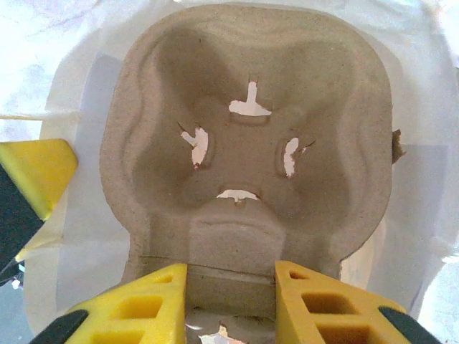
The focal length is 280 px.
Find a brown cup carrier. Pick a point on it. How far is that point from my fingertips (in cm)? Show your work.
Where the fingertips would meet: pixel (230, 279), depth ~ 9.3 cm
Brown cup carrier: pixel (300, 141), depth ~ 14.3 cm
Ahead = object depth - fingertip depth = 14.3 - 9.3 = 5.0 cm
Right of the fingertips ~ 3.6 cm
Down from the fingertips ~ -5.1 cm
Total distance = sqrt(ahead**2 + right**2 + down**2) = sqrt(5.0**2 + 3.6**2 + (-5.1)**2) = 8.0 cm
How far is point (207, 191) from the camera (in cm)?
13.9
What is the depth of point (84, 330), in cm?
5.6
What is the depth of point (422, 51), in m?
0.282
